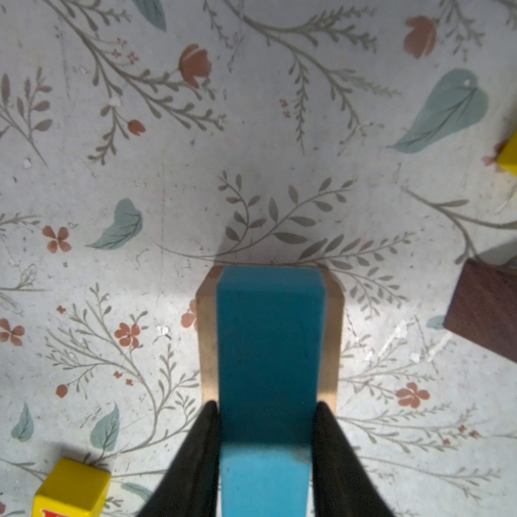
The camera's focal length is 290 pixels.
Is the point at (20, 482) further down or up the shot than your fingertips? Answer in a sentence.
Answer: The point at (20, 482) is further down in the shot.
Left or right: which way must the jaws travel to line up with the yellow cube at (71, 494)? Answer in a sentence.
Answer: To grasp the yellow cube at (71, 494), the jaws have to slide left.
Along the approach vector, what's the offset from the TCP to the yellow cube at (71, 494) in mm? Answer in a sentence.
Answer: Measured along the approach axis, the fingertips are short of the yellow cube at (71, 494) by 19 millimetres.
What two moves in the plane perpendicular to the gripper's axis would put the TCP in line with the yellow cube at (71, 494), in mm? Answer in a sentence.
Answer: In the tool frame, pointing the fingers straight at the yellow cube at (71, 494) calls for a shift of 98 millimetres left and 81 millimetres down.
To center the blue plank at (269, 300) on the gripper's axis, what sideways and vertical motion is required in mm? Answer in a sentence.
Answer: Aiming the tool tip at the blue plank at (269, 300) without moving forward requires 2 millimetres right and 42 millimetres up.
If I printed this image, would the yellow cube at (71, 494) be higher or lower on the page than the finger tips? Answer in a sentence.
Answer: In the image, the yellow cube at (71, 494) appears lower than the finger tips.
